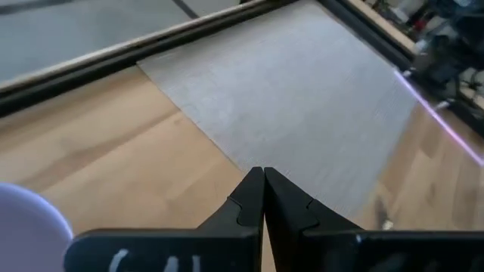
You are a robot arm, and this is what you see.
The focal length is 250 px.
**In 3D, how far are the fingertips from the pale lavender bowl at pixel <35, 231>? Spell it out.**
Eighteen centimetres.

